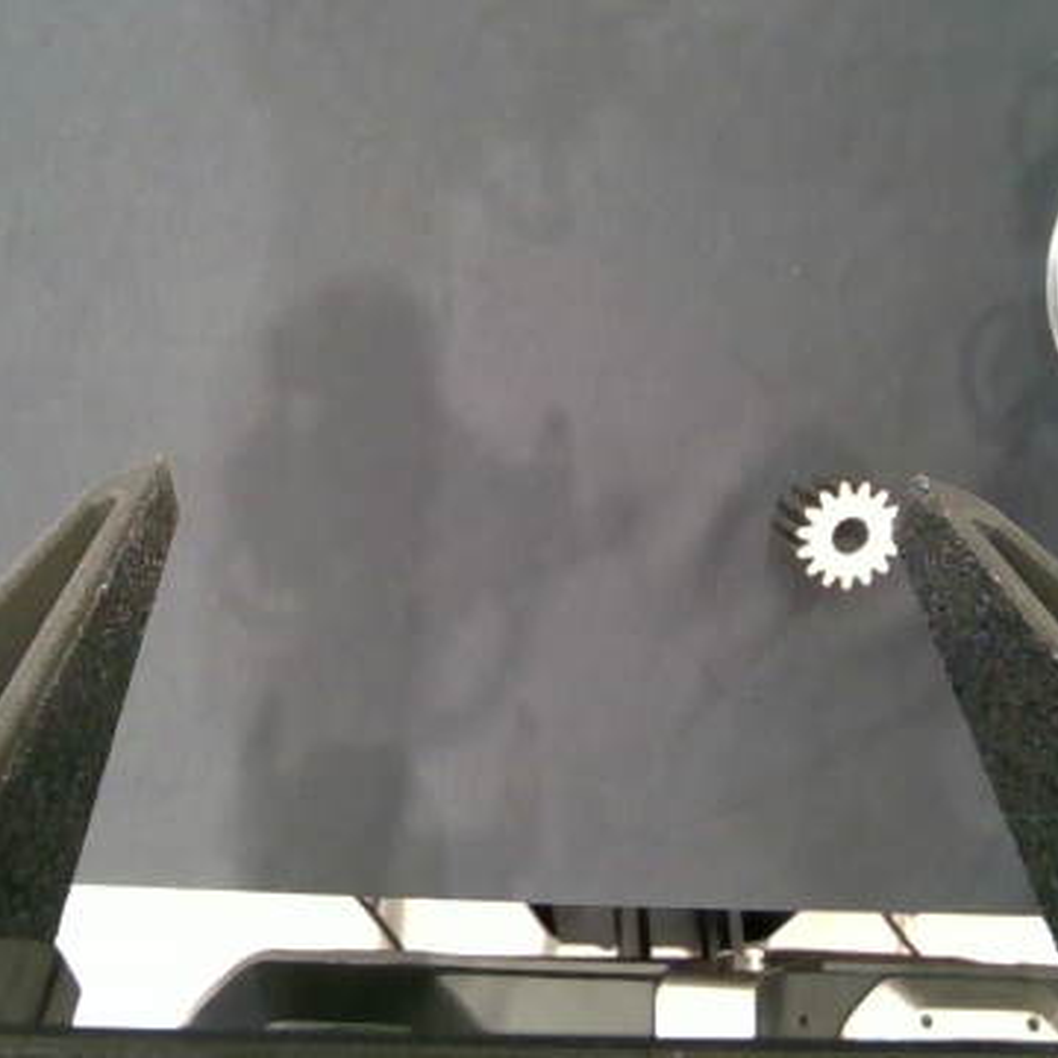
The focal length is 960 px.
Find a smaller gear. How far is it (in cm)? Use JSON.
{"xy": [833, 524], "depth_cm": 36.4}
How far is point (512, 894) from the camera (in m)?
0.416
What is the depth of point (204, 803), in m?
0.397
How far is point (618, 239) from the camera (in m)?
0.358
